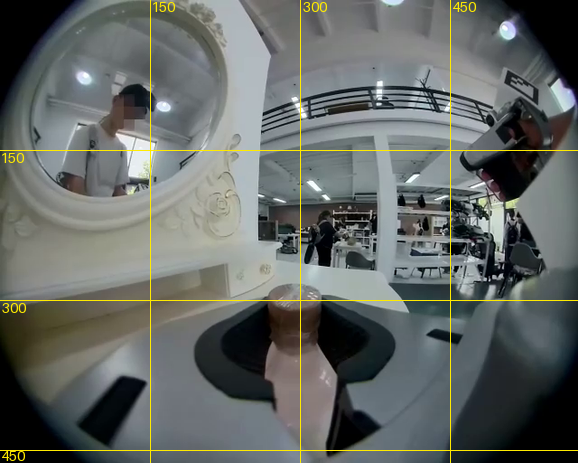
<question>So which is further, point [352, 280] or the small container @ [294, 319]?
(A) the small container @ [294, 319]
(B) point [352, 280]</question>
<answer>B</answer>
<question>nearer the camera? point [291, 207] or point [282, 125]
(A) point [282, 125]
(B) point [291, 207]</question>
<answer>A</answer>
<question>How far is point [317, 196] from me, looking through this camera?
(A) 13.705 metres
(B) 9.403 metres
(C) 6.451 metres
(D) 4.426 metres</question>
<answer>D</answer>
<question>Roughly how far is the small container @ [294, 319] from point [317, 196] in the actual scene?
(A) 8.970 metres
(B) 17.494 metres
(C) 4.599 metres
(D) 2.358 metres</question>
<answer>C</answer>
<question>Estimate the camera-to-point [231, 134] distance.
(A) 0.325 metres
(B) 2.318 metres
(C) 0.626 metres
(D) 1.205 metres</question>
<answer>A</answer>
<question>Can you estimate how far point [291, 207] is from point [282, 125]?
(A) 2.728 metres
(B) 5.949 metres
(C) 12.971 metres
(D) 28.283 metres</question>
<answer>A</answer>
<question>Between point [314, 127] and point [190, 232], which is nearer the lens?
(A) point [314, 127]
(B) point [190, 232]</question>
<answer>B</answer>
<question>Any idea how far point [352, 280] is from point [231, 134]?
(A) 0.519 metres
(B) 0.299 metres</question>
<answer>A</answer>
